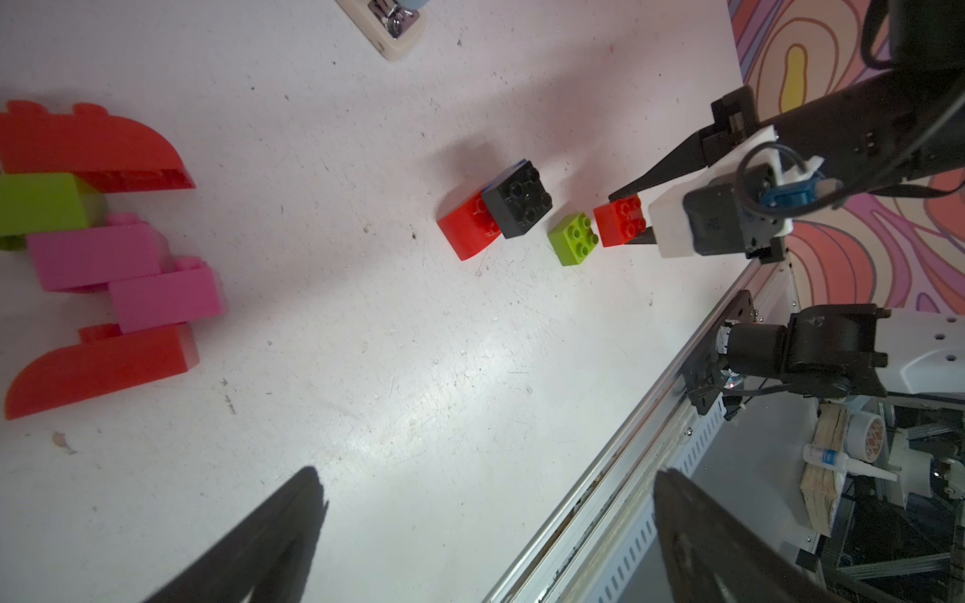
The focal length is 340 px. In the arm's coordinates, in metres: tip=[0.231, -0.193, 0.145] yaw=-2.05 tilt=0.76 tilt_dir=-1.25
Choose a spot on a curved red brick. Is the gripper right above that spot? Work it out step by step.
Curved red brick: at (465, 232)
Going straight down, the gripper lands at: (364, 396)
Offset right in the image ≈ 0.062 m
Offset up in the image ≈ 0.098 m
Image right, in the arm's axes = (cos(yaw), sin(yaw)) = (cos(-2.05), sin(-2.05)) = (-0.461, -0.887)
Image up, in the arm's axes = (-sin(yaw), cos(yaw)) = (0.887, -0.461)
Move = offset right · image right + offset up · image up = 0.062 · (-0.461, -0.887) + 0.098 · (0.887, -0.461) = (0.058, -0.100) m
Goal = tip + move = (0.231, -0.193) + (0.058, -0.100) = (0.289, -0.293) m
Length of the move = √(0.058² + (-0.100)²) = 0.116 m
Lined up (within 0.02 m)? 0.116 ≥ 0.02, so no
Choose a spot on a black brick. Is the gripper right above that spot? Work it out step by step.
Black brick: at (516, 199)
Going straight down, the gripper lands at: (364, 396)
Offset right in the image ≈ 0.074 m
Offset up in the image ≈ 0.111 m
Image right, in the arm's axes = (cos(yaw), sin(yaw)) = (cos(-2.05), sin(-2.05)) = (-0.461, -0.887)
Image up, in the arm's axes = (-sin(yaw), cos(yaw)) = (0.887, -0.461)
Move = offset right · image right + offset up · image up = 0.074 · (-0.461, -0.887) + 0.111 · (0.887, -0.461) = (0.064, -0.117) m
Goal = tip + move = (0.231, -0.193) + (0.064, -0.117) = (0.295, -0.310) m
Length of the move = √(0.064² + (-0.117)²) = 0.133 m
Lined up (within 0.02 m)? 0.133 ≥ 0.02, so no
